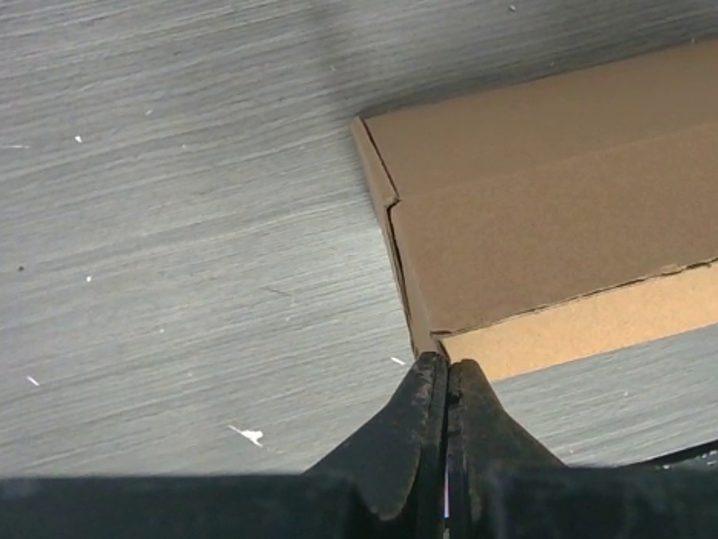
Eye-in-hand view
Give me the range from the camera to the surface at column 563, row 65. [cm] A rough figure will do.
34 cm

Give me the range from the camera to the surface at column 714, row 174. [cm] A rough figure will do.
18 cm

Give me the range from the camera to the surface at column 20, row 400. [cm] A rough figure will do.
39 cm

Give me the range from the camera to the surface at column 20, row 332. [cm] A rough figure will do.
38 cm

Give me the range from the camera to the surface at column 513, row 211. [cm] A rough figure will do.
19 cm

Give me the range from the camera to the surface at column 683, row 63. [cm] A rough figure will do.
30 cm

